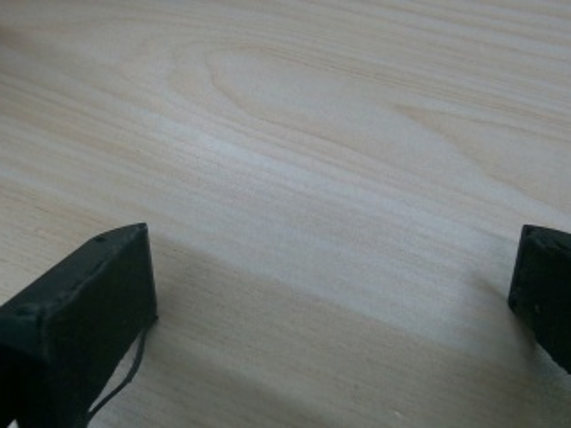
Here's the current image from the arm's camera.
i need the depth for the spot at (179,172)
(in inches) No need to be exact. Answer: 5 inches
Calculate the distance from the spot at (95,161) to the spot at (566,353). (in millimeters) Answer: 130 millimeters
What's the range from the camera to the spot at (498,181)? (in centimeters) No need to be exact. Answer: 11 centimeters
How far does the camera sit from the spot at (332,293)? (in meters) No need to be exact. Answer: 0.10 meters
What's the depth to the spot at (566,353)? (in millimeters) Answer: 73 millimeters
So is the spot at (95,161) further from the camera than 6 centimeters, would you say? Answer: yes
